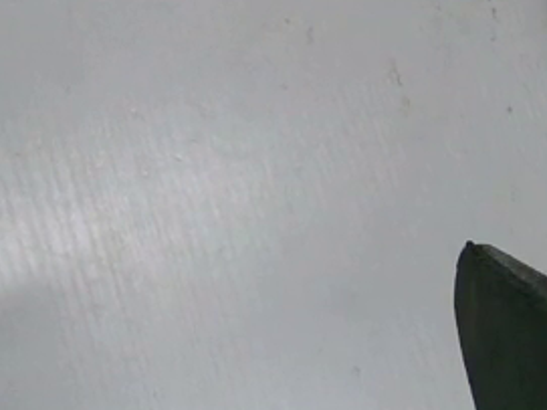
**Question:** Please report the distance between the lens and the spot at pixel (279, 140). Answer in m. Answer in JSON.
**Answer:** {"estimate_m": 0.349}

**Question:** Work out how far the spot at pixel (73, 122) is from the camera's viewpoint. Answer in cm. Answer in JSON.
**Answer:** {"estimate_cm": 31.4}

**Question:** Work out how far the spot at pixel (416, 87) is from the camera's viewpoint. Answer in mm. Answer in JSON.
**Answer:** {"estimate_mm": 379}

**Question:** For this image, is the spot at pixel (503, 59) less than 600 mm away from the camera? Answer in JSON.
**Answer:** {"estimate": true}

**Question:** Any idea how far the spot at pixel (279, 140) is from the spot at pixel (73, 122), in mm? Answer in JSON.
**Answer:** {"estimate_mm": 83}

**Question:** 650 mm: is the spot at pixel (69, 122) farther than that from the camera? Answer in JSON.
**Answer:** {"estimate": false}

